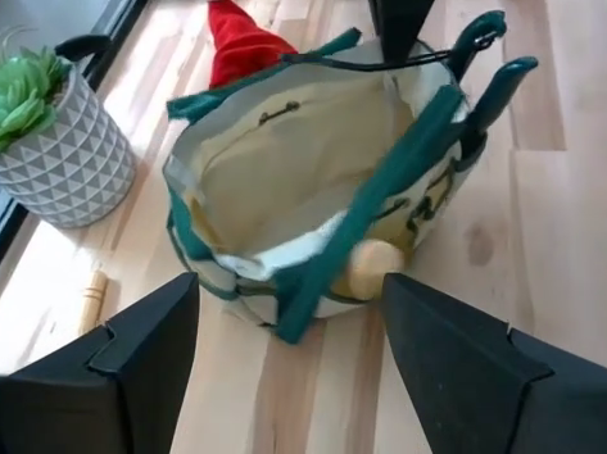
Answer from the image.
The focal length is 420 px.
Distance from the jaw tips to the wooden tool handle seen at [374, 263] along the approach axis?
0.095 m from the fingertips.
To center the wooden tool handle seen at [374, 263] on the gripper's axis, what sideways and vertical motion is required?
You'd move 0.051 m to the right and 0.034 m down.
